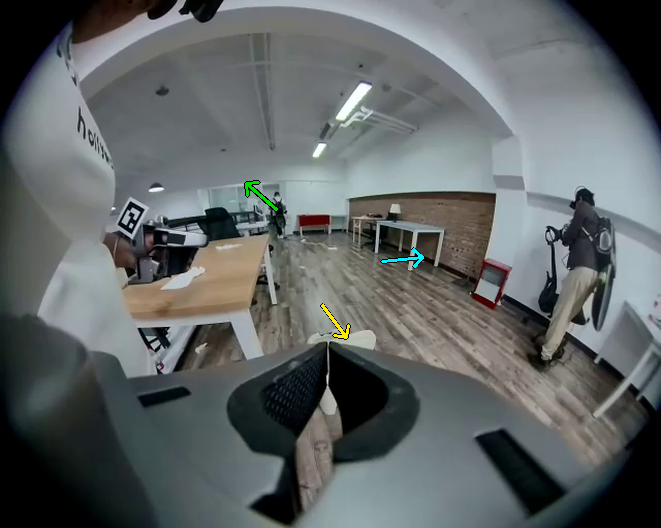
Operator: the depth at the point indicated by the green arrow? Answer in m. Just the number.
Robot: 5.04
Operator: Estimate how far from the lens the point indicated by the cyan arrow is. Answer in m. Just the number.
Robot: 3.13
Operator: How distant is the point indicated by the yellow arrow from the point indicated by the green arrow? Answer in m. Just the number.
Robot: 6.50
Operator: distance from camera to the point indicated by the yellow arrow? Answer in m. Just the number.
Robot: 0.44
